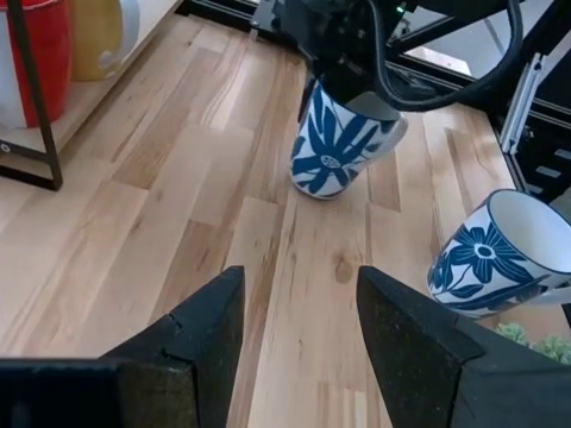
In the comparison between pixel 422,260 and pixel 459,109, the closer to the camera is pixel 422,260.
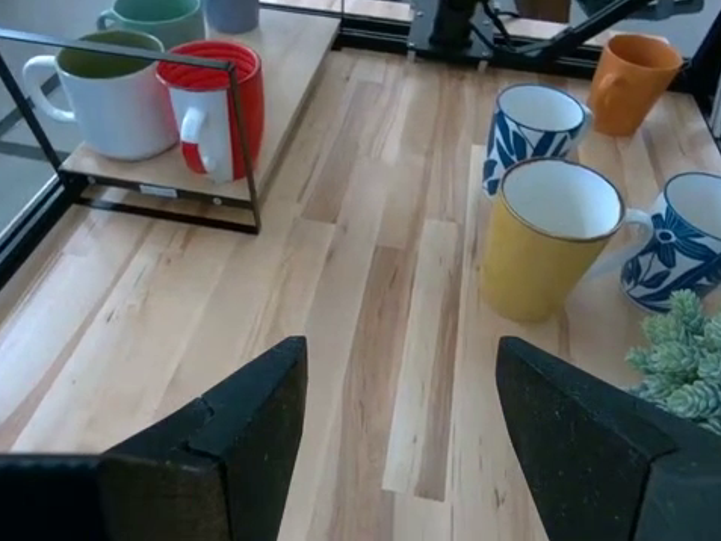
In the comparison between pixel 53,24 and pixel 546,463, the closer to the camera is pixel 546,463.
